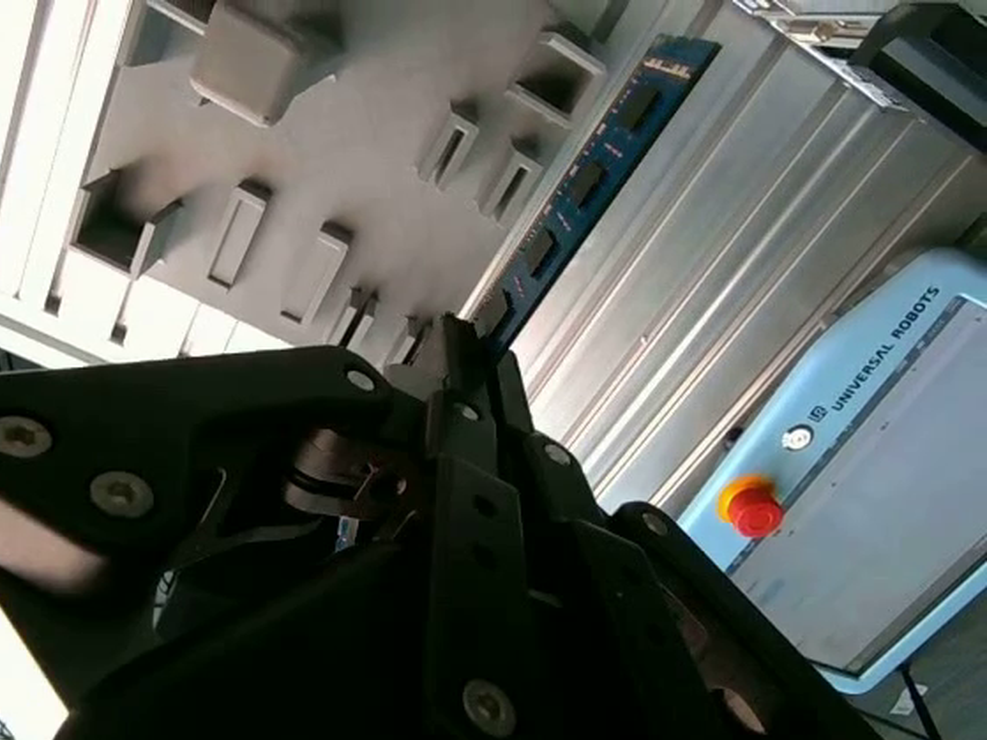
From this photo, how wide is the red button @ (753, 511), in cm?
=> Approx. 2.7 cm.
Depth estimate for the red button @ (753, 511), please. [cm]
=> Approx. 40.8 cm.
